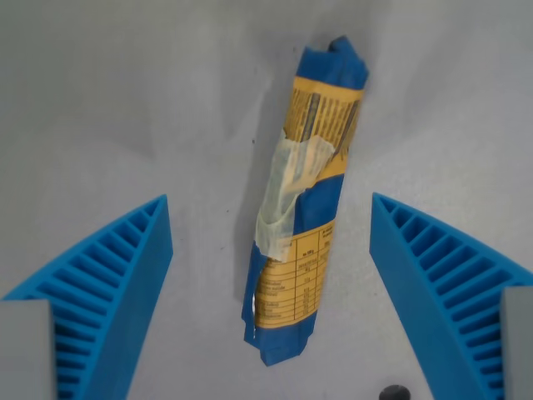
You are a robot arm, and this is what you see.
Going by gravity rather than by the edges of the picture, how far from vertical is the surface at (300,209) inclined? around 56°
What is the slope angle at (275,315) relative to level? around 9°
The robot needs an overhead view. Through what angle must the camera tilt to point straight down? around 21°
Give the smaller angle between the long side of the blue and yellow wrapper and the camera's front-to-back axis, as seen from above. around 8°
